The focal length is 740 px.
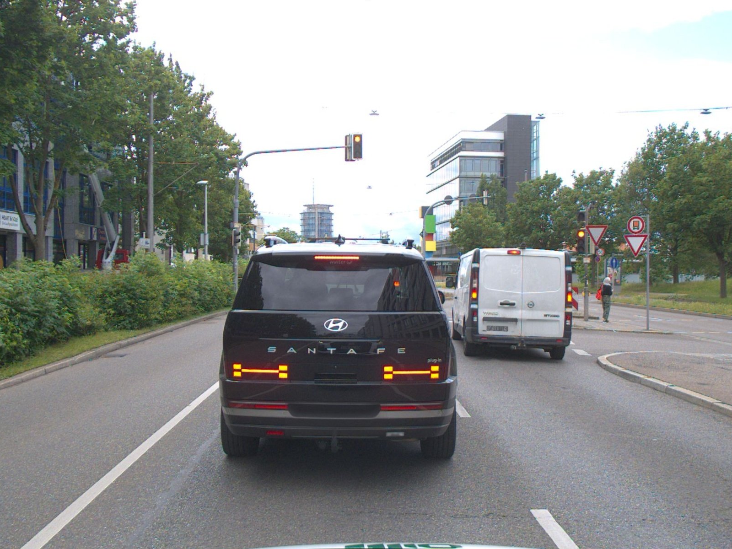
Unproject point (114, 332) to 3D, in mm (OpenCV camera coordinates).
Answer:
(-5732, 1269, 16848)

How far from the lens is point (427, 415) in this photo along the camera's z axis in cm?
520

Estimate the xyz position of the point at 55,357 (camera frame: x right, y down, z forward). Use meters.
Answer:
(-5.43, 1.39, 12.92)

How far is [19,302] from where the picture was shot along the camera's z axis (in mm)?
12124

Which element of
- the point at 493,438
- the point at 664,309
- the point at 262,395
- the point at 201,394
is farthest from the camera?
the point at 664,309

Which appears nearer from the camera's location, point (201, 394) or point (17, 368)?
point (201, 394)

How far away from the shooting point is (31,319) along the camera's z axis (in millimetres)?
12309

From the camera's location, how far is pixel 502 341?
12974mm

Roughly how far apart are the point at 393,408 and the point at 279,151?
968 inches

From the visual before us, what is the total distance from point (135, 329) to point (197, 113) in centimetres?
3297

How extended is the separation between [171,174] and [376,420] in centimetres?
3937

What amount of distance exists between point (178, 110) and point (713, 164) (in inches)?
1357

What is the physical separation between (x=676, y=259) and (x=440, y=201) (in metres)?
24.0

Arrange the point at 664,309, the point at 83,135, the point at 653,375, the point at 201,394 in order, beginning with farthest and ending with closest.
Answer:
the point at 664,309 > the point at 83,135 > the point at 653,375 > the point at 201,394

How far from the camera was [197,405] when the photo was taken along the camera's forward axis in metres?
8.39

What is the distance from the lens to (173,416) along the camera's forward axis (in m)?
7.85

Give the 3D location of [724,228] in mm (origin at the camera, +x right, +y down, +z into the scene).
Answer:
(21663, -2645, 44598)

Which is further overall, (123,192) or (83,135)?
(123,192)

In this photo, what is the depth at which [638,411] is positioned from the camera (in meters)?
8.36

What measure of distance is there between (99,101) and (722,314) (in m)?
26.0

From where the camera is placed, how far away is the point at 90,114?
26.5 m

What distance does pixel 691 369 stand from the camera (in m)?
11.5

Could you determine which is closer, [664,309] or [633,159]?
[664,309]
